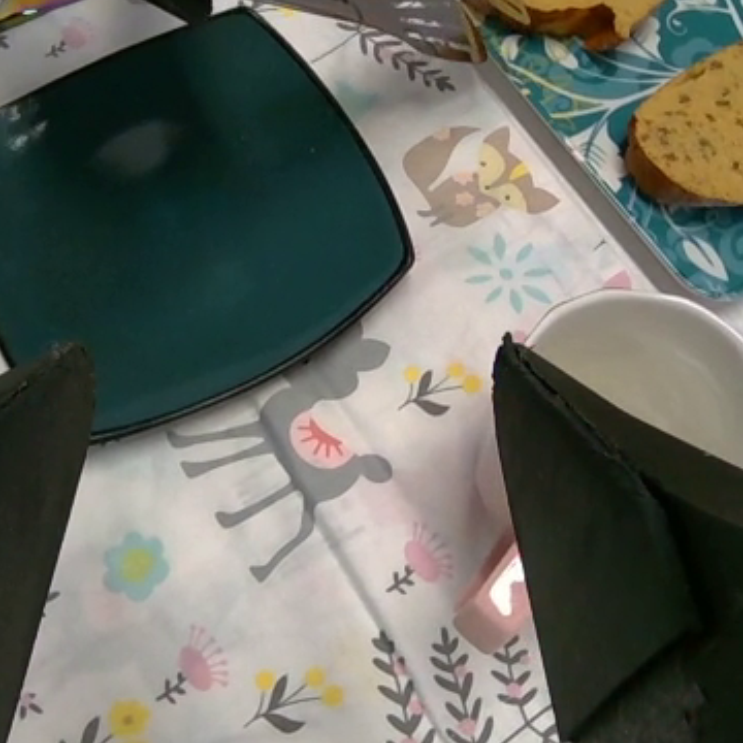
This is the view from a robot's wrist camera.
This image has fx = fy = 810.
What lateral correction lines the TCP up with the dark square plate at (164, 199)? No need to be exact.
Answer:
Best guess: 7 cm left.
